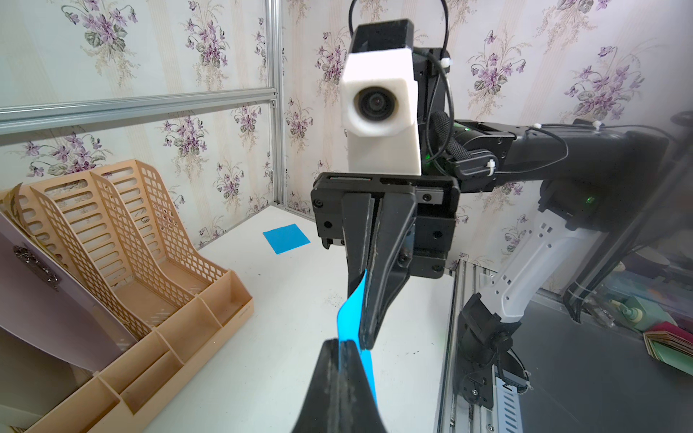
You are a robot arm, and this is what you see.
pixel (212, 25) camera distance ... 62.6 centimeters.
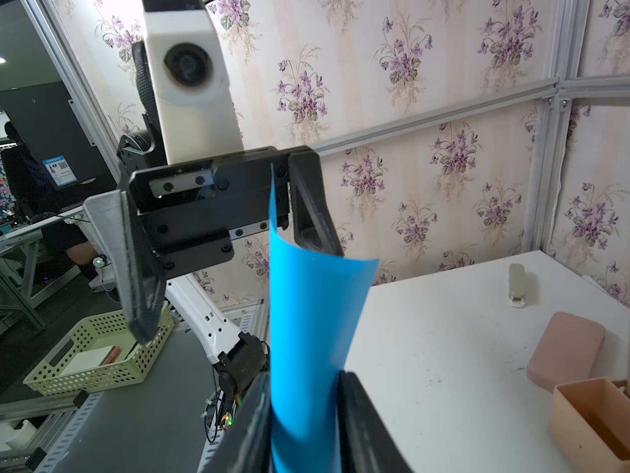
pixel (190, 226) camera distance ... 17.4 centimeters.
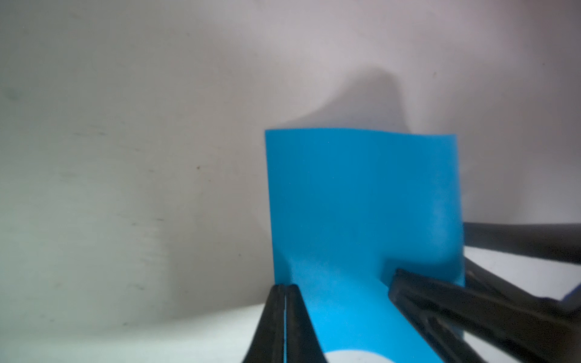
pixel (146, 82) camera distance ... 6.5 centimeters.
